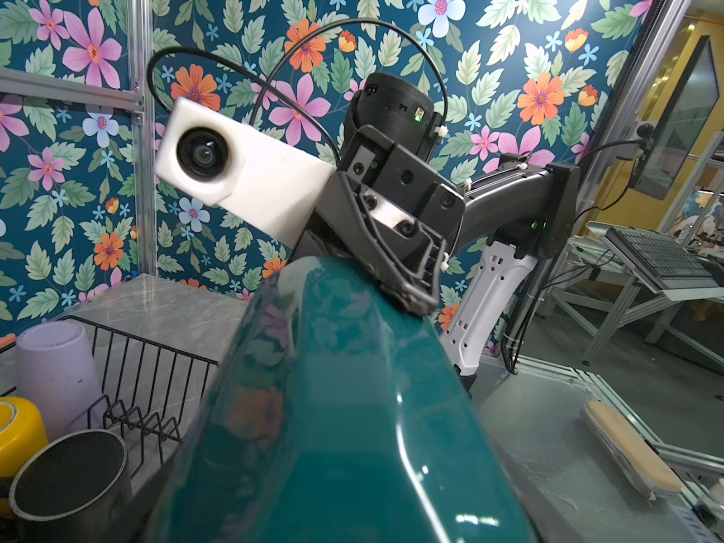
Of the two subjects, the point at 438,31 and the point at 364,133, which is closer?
the point at 364,133

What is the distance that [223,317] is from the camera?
2.296 feet

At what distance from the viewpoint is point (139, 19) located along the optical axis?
2.000 ft

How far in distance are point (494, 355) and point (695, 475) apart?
39.1 centimetres

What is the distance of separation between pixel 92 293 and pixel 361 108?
30.94 inches

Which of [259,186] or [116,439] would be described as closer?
[259,186]

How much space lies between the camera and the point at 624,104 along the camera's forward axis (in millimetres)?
630

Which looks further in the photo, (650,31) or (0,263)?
(650,31)

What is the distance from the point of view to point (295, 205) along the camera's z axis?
15.9 cm

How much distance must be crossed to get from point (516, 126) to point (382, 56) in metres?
0.32

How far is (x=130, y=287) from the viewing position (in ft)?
2.30

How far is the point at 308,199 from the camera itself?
0.16m

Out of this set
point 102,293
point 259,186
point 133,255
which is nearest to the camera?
point 259,186

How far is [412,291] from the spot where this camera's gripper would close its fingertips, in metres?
0.05

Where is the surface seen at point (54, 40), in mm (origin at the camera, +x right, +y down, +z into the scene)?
(-522, -366, 480)

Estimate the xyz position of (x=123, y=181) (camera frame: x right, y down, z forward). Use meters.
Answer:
(-0.575, -0.203, 0.693)

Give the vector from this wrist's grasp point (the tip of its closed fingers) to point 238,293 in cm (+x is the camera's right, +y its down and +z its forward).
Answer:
(-35.1, 0.8, 75.8)

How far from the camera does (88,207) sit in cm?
61.7

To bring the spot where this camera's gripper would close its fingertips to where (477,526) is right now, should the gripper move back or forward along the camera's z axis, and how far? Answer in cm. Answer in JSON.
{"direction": "back", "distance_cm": 5.0}

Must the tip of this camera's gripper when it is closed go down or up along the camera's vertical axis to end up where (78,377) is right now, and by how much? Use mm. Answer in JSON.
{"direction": "down", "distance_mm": 68}

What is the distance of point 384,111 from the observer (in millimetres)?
219

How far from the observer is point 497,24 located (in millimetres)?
612

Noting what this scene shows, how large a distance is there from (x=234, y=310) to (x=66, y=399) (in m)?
0.41

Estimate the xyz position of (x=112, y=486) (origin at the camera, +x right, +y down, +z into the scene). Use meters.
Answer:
(-0.223, 0.179, 0.253)

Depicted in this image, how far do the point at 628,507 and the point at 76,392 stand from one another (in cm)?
83.3

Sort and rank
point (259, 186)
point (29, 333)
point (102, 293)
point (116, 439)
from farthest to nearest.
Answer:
point (102, 293) → point (29, 333) → point (116, 439) → point (259, 186)

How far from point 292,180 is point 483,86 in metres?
0.65
